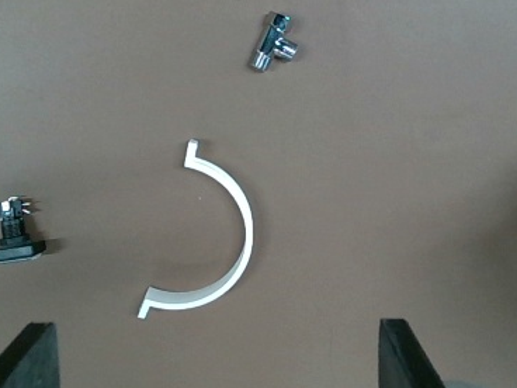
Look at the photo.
<question>Is the white curved clip positioned to the left or right of the gripper in this frame?</question>
<answer>left</answer>
<question>By how much should the gripper move forward to bring its tips level with the white curved clip? No need to be exact.</question>
<answer>393mm</answer>
